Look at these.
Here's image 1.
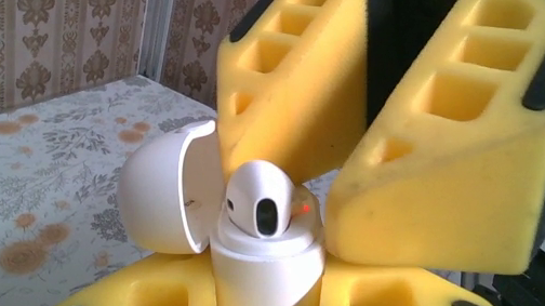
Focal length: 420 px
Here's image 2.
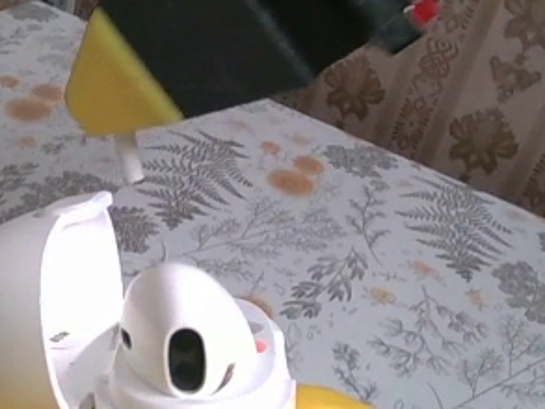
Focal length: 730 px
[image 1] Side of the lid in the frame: left.
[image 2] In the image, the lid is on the left.
